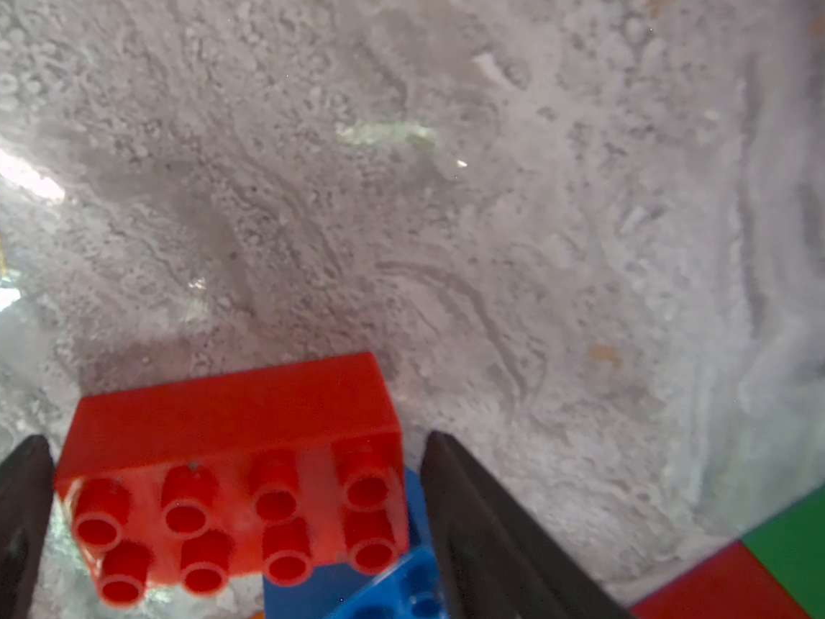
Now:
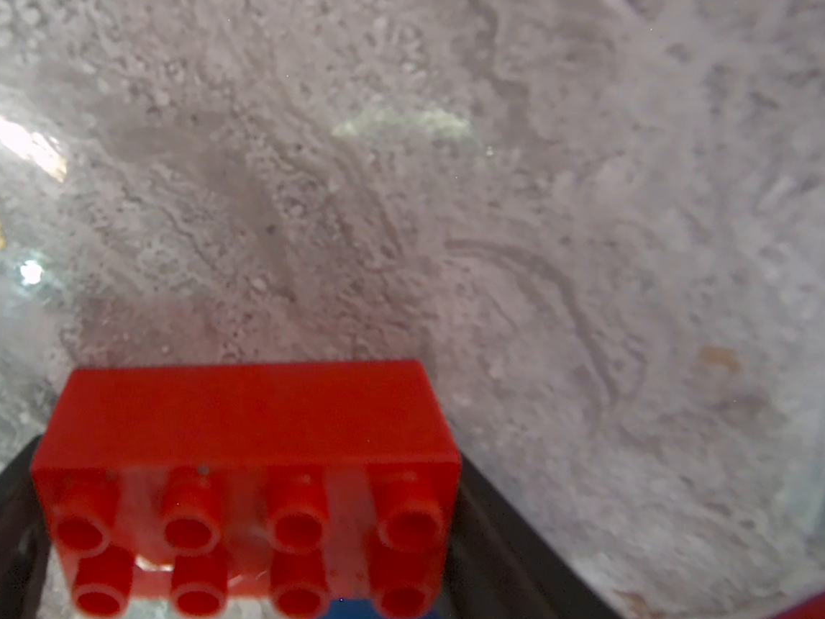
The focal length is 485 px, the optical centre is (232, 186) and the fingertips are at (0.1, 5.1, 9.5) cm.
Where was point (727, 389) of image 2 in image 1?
[613, 380]
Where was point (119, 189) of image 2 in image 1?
[105, 225]
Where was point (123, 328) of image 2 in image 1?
[109, 342]
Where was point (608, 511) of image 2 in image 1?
[528, 490]
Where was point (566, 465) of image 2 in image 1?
[489, 450]
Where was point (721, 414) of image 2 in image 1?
[611, 402]
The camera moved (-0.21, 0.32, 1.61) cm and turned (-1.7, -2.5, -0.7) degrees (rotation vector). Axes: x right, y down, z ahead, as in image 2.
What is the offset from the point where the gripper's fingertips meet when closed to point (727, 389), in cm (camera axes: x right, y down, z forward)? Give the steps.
Match in image 1: (613, 380)
Lens distortion: small
With the camera's turn undone = (613, 380) rotated by (1.7, 2.5, 0.7) degrees = (641, 375)
Parallax in x = 641 - 727 = -86 px
Pixels from centre = 641 - 232 = 409 px
Depth = (focal length · move right - pixels from centre · move ahead) / parallax = (485 · (-0.21) - 409 · 1.61) / (-86) = (-101.85 - 658.49) / (-86) = -760.34 / (-86) = 8.8 cm
Right of the camera ≈ 9.0 cm
Down from the camera ≈ 3.5 cm
From the fingertips = (right, down, depth) - fingertips = (9.0, 3.5, 8.8) - (0.1, 5.1, 9.5) = (8.9, -1.6, -0.7) cm
Between the fingers? no
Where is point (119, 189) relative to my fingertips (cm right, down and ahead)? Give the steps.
Match in image 1: (105, 225)
Lens distortion: small, but non-square pixels can throw off triangulation
Depth by eye ≈ 7.6 cm
Right of the camera = (x - centre x) · depth / focal length = (119 - 232) · 7.6 / 485 = -1.8 cm
Down from the camera = (y - centre y) · depth / focal length = (189 - 186) · 7.6 / 485 = 0.0 cm
From the fingertips = (right, down, depth) - fingertips = (-1.8, 0.0, 7.6) - (0.1, 5.1, 9.5) = (-1.9, -5.1, -1.9) cm
Between the fingers? no
